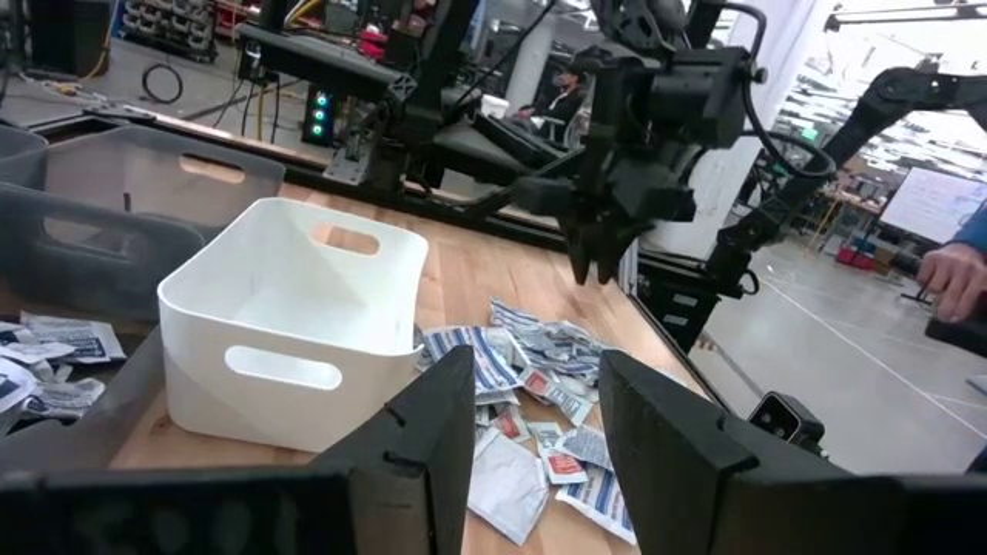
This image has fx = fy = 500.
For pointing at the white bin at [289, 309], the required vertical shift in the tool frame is down.
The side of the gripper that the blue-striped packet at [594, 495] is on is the right.
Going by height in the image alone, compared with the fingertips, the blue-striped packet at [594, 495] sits lower.
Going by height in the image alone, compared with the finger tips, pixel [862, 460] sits lower.
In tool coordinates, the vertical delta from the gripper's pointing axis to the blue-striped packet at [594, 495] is 191 mm down.
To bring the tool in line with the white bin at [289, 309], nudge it left.
